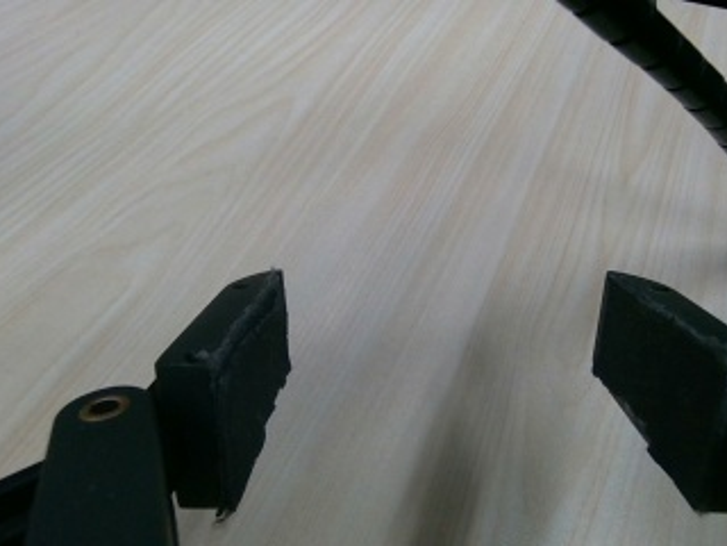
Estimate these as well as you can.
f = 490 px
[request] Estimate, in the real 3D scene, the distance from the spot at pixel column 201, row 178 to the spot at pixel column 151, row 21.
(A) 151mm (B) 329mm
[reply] A
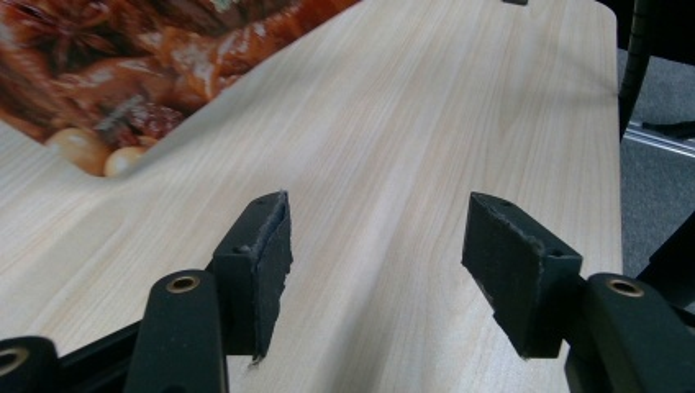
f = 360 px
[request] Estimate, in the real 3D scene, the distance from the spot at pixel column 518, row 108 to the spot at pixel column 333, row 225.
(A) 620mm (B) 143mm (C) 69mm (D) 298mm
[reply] B
